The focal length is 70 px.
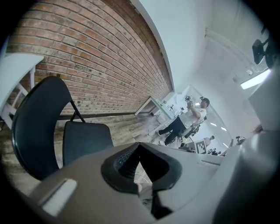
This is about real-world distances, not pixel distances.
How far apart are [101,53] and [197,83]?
336.5 cm

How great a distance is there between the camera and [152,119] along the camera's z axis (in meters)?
2.672

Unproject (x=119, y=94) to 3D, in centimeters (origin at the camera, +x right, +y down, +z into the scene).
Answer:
(-31.8, -25.7, 99.2)

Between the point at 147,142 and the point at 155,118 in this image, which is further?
the point at 155,118

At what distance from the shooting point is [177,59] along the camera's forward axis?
878 millimetres

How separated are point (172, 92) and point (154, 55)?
2.193m

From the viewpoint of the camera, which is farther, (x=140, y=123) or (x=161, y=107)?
(x=140, y=123)

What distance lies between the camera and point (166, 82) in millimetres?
1665

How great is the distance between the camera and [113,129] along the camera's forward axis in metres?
1.111

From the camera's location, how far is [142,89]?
1.298 m

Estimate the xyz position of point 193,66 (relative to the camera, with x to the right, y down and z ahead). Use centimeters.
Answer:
(159.4, -131.2, 142.6)

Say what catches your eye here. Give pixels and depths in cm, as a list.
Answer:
- seat [83, 137]: 39.2 cm

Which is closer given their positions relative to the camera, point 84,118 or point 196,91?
point 84,118

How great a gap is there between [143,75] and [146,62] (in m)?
0.220

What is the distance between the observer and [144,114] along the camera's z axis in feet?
8.336

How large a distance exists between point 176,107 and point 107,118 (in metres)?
4.789

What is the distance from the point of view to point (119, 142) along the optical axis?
1009mm

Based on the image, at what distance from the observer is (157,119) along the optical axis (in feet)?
10.262
